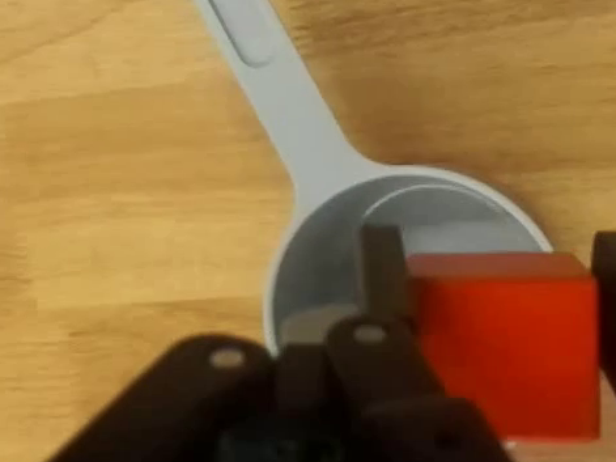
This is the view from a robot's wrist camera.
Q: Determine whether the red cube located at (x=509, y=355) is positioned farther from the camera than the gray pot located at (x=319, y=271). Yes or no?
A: No
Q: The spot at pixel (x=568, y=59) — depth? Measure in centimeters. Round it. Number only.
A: 30
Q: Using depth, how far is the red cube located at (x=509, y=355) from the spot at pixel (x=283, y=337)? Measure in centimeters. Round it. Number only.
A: 11
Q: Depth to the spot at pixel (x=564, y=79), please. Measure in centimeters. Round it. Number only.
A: 30
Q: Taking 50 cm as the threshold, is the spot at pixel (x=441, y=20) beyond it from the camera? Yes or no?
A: No
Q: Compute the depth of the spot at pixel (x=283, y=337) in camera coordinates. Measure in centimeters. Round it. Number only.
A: 26
